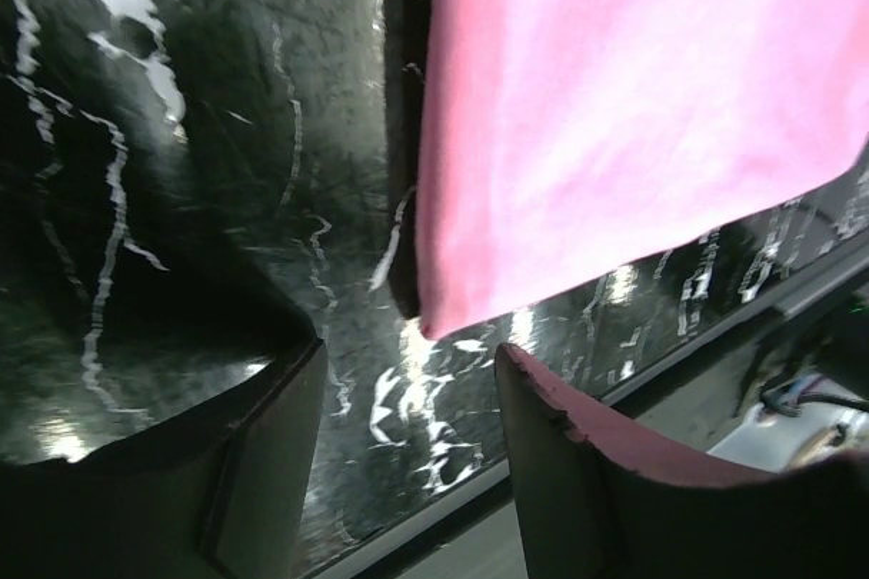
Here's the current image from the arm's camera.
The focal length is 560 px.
How far is the fingertip position from the pink cloth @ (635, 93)? Measure in centimetres. Just the number.
9.3
